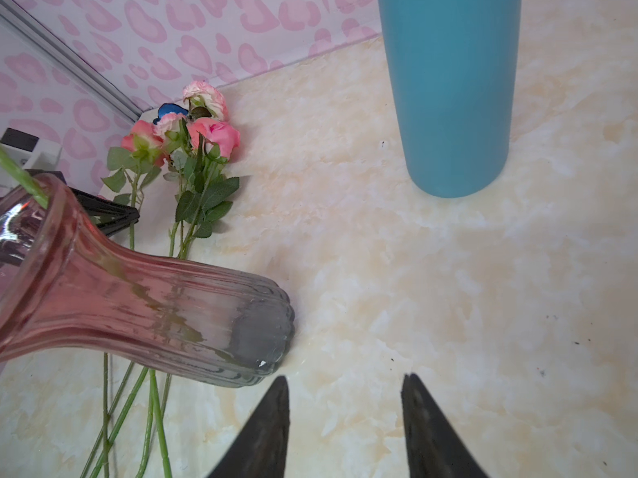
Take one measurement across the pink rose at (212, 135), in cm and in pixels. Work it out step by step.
Physical size ≈ 4.1 cm
Edges: (210, 148), (216, 120)
Apparent size = √((216 − 210)² + (148 − 120)²) = 29 px
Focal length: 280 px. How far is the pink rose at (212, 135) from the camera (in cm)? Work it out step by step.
Depth = focal length × physical size ÷ apparent size = 280 × 4.1 ÷ 29 = 39.6 cm
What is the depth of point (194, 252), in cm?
40.6
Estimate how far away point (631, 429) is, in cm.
17.6
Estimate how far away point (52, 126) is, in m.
0.603
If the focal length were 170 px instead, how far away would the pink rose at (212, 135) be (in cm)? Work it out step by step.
Depth = focal length × physical size ÷ apparent size = 170 × 4.1 ÷ 29 = 24.0 cm
